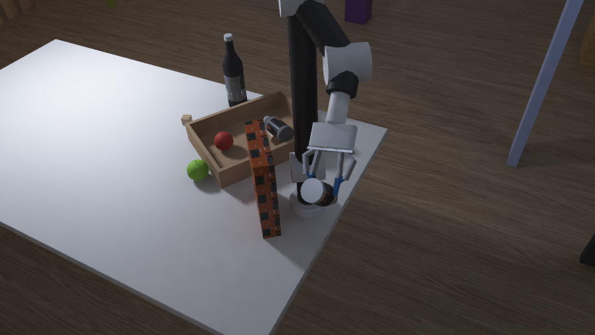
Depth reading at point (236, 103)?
~6 ft
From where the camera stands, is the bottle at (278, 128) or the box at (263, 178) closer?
the box
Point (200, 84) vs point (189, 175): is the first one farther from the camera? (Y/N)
Y
